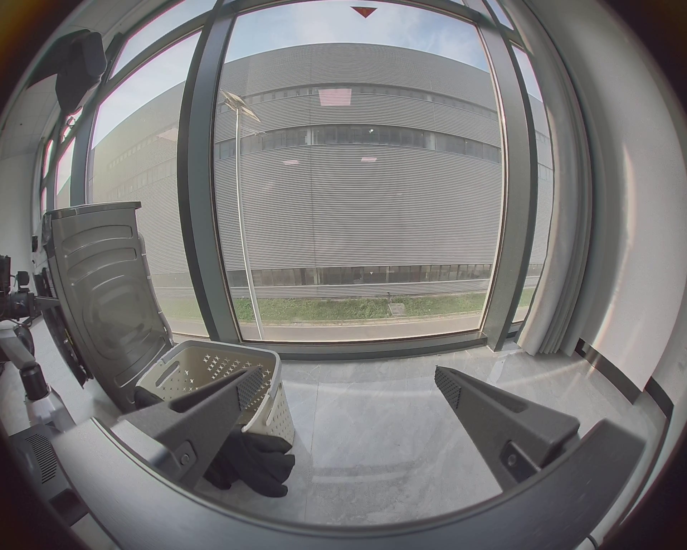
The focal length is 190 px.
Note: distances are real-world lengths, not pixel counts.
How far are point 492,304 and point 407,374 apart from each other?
2.026ft

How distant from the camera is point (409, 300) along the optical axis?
885 mm

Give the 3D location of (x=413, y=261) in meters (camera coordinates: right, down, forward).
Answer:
(0.321, -0.064, 0.821)

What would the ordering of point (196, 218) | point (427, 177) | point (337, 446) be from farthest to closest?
point (427, 177)
point (196, 218)
point (337, 446)

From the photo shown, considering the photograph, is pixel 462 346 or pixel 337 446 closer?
pixel 337 446

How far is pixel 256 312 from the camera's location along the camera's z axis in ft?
2.900

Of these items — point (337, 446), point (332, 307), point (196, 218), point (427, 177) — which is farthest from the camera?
point (332, 307)

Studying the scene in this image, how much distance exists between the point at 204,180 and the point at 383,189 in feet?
2.506

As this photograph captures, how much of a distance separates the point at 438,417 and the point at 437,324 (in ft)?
1.643

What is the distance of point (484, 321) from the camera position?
0.921 m

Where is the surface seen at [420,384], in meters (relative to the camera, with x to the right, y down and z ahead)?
(0.336, 0.478, 0.711)

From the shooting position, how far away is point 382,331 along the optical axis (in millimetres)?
936

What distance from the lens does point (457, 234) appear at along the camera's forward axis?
78.3 centimetres

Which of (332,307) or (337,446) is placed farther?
(332,307)

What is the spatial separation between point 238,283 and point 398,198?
0.831 metres

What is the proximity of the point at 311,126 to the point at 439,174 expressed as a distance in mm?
577

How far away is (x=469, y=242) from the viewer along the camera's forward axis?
2.614ft

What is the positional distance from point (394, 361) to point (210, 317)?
89.9 cm

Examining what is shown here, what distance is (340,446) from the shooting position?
0.474m

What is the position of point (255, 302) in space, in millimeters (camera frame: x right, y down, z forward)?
(-438, 136, 866)

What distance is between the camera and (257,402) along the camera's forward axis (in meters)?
0.535

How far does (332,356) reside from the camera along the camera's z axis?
884 mm

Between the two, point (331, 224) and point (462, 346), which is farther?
point (462, 346)
